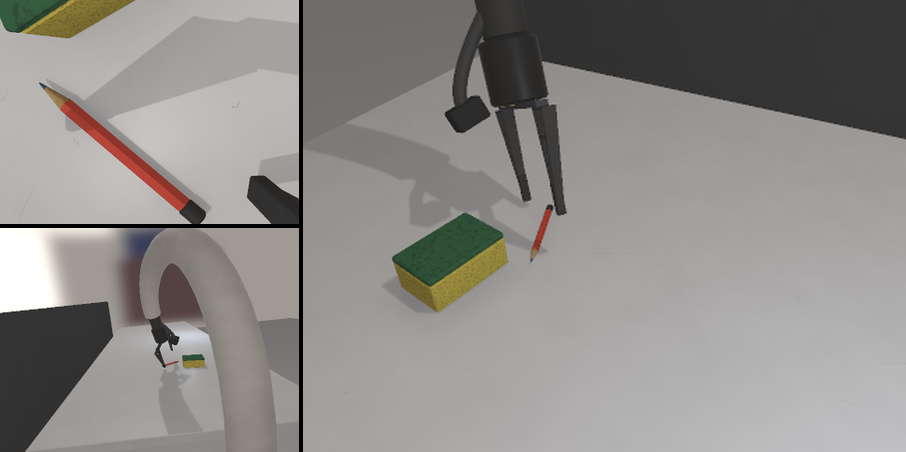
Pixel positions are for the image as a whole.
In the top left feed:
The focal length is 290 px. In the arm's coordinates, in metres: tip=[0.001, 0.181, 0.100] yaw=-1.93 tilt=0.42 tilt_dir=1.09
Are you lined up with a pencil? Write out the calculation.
Pencil: at (128, 158)
Going straight down, the gripper lands at: (129, 169)
Gap right in the picture ~ -0.001 m
Gap up in the picture ~ 0.005 m
Picture right, in the arm's axes = (cos(yaw), sin(yaw)) = (cos(-1.93), sin(-1.93)) = (-0.352, -0.936)
Picture up, in the arm's axes = (-sin(yaw), cos(yaw)) = (0.936, -0.352)
Move = gap right * picture right + gap up * picture up = -0.001 * (-0.352, -0.936) + 0.005 * (0.936, -0.352) = (0.005, -0.001) m
New position = tip + move = (0.001, 0.181) + (0.005, -0.001) = (0.006, 0.180) m
Distance to move = sqrt(0.005**2 + (-0.001)**2) = 0.005 m
Lined up (within 0.02 m)? 0.005 < 0.02, so yes
